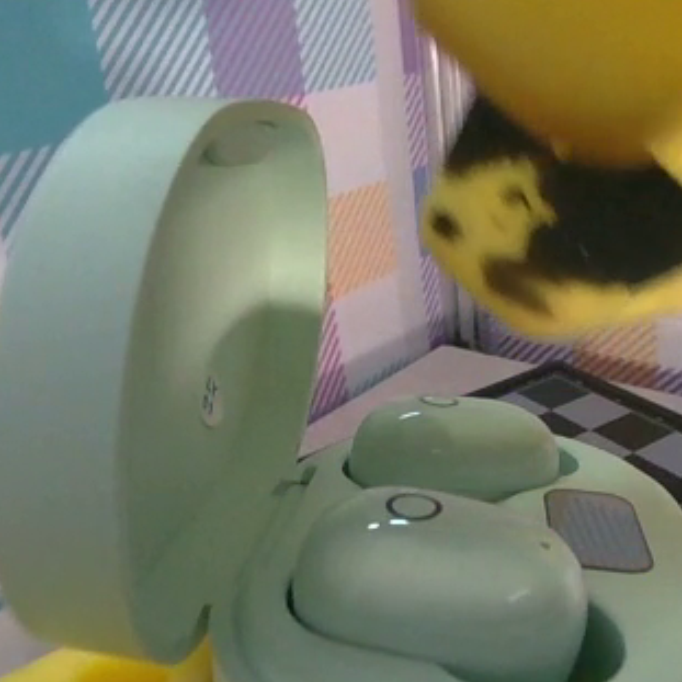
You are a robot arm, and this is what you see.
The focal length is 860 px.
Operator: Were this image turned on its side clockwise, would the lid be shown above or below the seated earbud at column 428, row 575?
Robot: above
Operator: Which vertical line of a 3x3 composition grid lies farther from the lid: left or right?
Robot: right
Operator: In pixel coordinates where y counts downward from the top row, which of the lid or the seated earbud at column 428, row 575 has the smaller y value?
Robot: the lid
